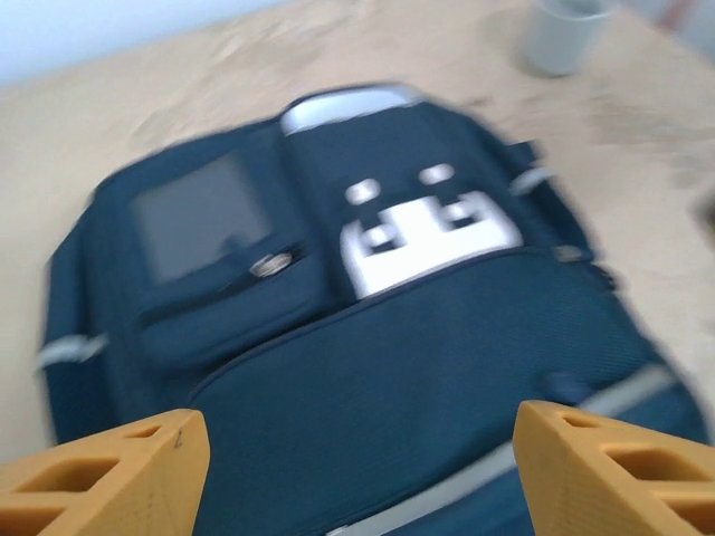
camera to the grey rectangular panel at (199, 229) distance pls
In inches, please. Answer in a sentence.
Seen from the camera, the grey rectangular panel at (199, 229) lies at a depth of 11.5 inches.
camera to pixel (487, 31) distance pls
In inches, please. Answer in a sentence.
Seen from the camera, pixel (487, 31) lies at a depth of 21.5 inches.
camera to pixel (208, 449) distance pls
In inches, please. Answer in a sentence.
Seen from the camera, pixel (208, 449) lies at a depth of 3.8 inches.
camera to pixel (577, 132) distance pls
In inches, please. Answer in a sentence.
Seen from the camera, pixel (577, 132) lies at a depth of 18.3 inches.
camera to pixel (139, 227) distance pls
In inches, please. Answer in a sentence.
Seen from the camera, pixel (139, 227) lies at a depth of 11.6 inches.
camera to pixel (658, 390) distance pls
In inches, please. Answer in a sentence.
Seen from the camera, pixel (658, 390) lies at a depth of 8.1 inches.
